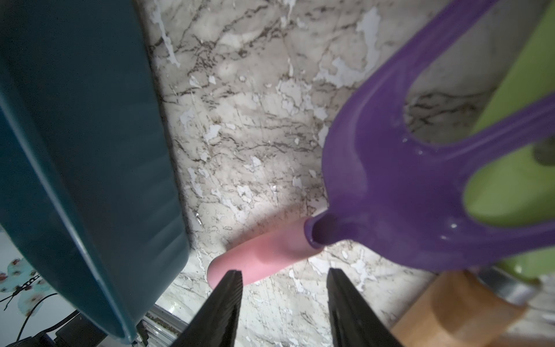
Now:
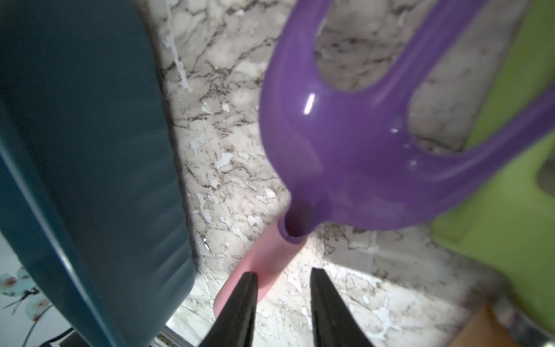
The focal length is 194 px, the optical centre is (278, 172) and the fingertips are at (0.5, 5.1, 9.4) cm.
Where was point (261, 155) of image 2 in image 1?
[247, 125]
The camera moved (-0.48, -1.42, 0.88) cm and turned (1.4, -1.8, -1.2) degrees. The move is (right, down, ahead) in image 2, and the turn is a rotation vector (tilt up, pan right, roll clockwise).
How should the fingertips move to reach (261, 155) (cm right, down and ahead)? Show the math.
Match in image 1: (247, 125)
Lens distortion: small
Without the rotation = (247, 125) rotated by (-1.4, 1.8, 1.2) degrees = (254, 130)
Disparity in y = 130 - 155 = -25 px
Pixels from centre = 130 - 172 = -42 px
Depth = (focal length * move down - pixels from centre * move ahead) / disparity = (194 * (-1.42) - (-42) * 0.88) / (-25) = (-275.48 - (-36.96)) / (-25) = -238.52 / (-25) = 9.5 cm
Right of the camera = (x - centre x) * depth / focal length = (261 - 278) * 9.5 / 194 = -0.8 cm
Down from the camera = (y - centre y) * depth / focal length = (155 - 172) * 9.5 / 194 = -0.8 cm
Offset = (right, down, depth) - fingertips = (-0.8, -0.8, 9.5) - (0.5, 5.1, 9.4) = (-1.3, -5.9, 0.1) cm
If I closed now, would that point be between the fingertips? no
